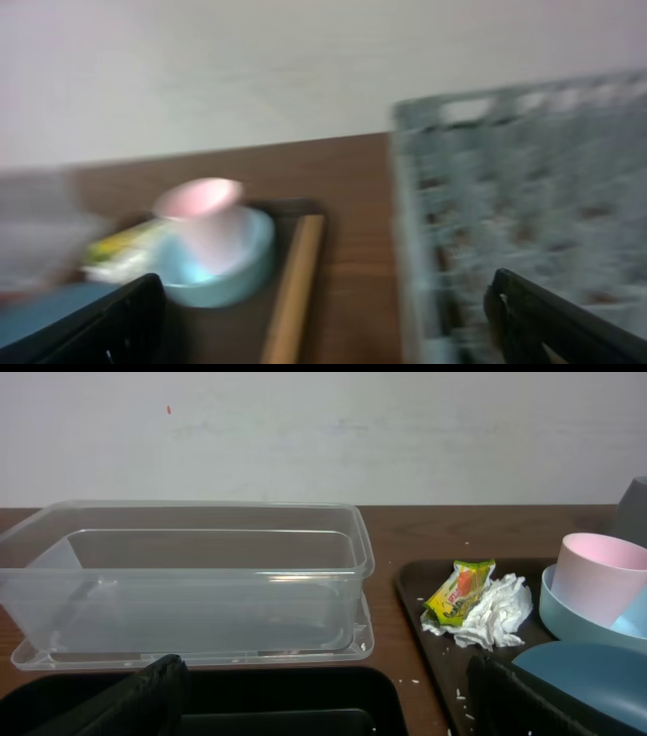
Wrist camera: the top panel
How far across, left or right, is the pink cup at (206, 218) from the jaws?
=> left: 10 cm
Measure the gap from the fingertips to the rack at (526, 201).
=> 34 cm
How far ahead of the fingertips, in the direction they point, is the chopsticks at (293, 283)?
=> 18 cm
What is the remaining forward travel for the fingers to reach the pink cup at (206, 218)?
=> 18 cm
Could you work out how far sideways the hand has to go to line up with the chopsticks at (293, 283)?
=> left: 3 cm
